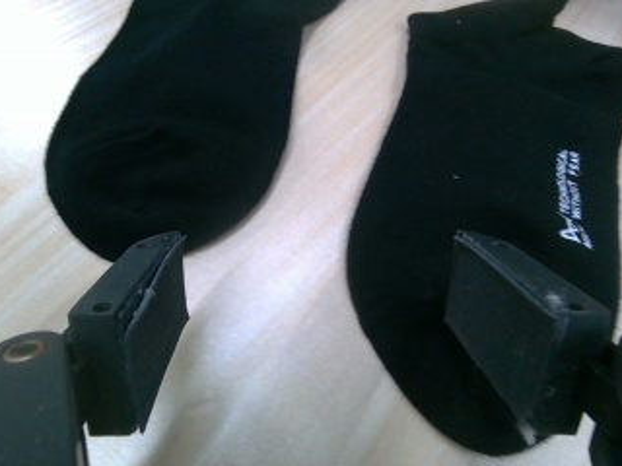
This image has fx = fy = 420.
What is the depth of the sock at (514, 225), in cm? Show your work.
Actual span: about 8.7 cm
Opposite edges: (359, 206), (617, 238)
Apparent span = sqrt((617 - 359)^2 + (238 - 206)^2) = 260 px
Distance from the camera = focal length * actual span / apparent span = 420 * 8.7 / 260 = 14.1 cm
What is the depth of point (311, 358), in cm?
11.7
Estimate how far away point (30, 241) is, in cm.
12.9
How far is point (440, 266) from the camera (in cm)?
13.2
